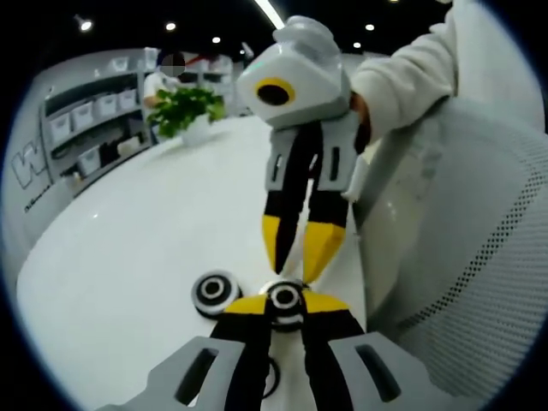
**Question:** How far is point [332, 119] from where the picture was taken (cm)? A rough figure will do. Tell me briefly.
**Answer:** About 12 cm.

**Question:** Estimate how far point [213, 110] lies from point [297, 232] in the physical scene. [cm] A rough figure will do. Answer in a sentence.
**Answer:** The distance is about 70 cm.

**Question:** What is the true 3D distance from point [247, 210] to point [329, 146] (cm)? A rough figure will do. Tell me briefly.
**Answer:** Straight line: 16 cm.

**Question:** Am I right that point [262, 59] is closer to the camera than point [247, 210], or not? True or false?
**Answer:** true

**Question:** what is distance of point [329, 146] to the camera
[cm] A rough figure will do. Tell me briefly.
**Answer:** 12 cm from the camera.

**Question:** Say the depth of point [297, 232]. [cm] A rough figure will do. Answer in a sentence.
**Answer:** The camera is 21 cm from point [297, 232].

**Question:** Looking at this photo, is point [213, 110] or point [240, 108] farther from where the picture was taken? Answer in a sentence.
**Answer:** The farther one is point [240, 108].

